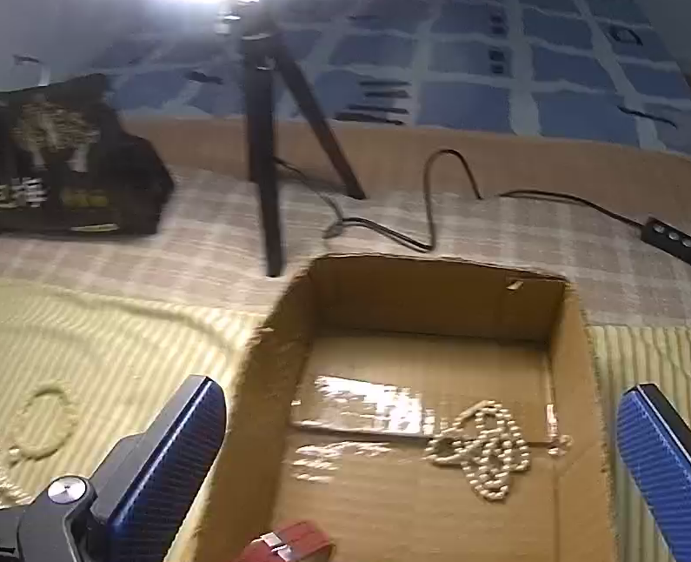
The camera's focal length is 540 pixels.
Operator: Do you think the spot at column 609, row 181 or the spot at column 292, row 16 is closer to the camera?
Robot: the spot at column 609, row 181
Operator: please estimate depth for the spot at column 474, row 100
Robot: around 60.9 cm
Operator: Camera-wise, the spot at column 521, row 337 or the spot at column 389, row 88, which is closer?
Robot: the spot at column 521, row 337
